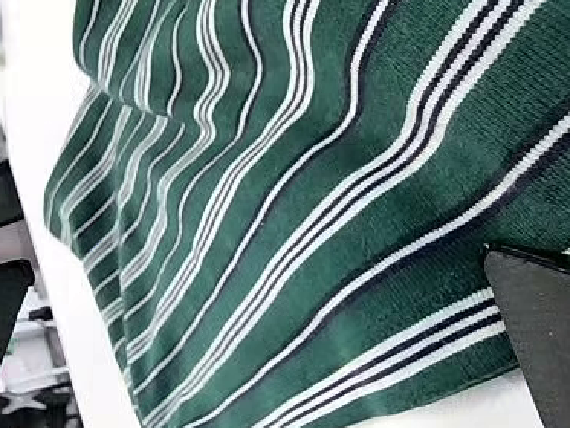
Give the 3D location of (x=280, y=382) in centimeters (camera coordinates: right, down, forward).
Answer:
(-0.2, 6.3, 16.9)

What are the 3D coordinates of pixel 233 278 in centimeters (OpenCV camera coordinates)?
(-2.1, 2.6, 18.5)

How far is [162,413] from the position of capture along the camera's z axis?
0.256 meters

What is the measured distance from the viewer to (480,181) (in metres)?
0.106

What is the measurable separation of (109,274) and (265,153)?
21.8cm

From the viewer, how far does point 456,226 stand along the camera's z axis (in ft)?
0.366

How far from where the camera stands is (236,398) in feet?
0.626

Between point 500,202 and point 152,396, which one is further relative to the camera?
point 152,396

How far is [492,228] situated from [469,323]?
0.024 metres

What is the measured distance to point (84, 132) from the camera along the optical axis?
0.340m

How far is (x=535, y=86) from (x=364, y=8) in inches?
1.72

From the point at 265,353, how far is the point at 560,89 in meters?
0.123

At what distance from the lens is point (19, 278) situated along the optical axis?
0.083 m

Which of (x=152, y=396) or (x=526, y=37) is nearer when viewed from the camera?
(x=526, y=37)

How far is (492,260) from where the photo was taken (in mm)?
100

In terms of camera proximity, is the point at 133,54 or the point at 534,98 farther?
the point at 133,54

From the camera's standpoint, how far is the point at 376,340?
0.131 m
